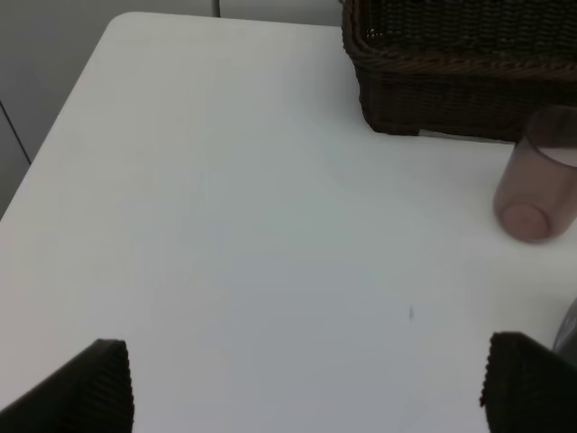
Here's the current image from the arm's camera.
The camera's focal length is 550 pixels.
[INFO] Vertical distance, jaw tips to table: 0.25 meters.
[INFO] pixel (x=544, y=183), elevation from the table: 0.07 meters.
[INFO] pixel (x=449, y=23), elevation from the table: 0.04 meters.
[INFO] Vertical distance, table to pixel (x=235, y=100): 0.00 meters.
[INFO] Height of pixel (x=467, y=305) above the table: 0.00 meters.
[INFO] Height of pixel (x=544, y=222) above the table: 0.03 meters.
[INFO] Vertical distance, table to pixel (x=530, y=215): 0.04 meters.
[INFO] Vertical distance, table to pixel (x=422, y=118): 0.03 meters.
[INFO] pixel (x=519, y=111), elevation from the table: 0.05 meters.
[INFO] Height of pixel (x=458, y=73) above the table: 0.09 meters.
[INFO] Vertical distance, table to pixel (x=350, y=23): 0.10 meters.
